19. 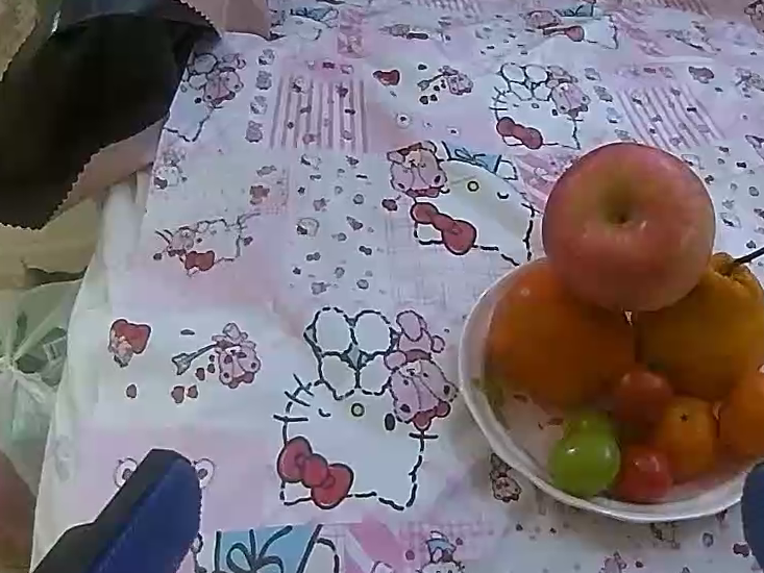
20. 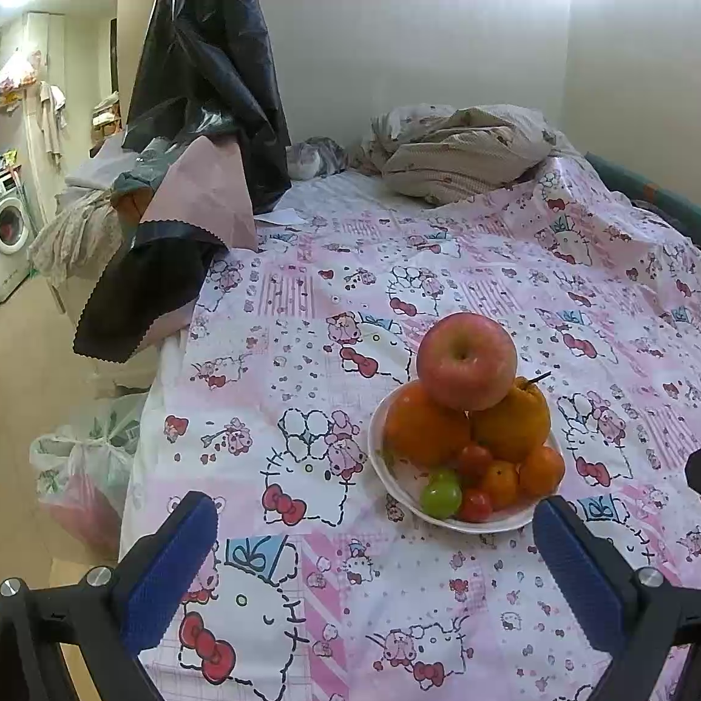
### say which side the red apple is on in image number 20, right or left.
right

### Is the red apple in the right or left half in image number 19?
right

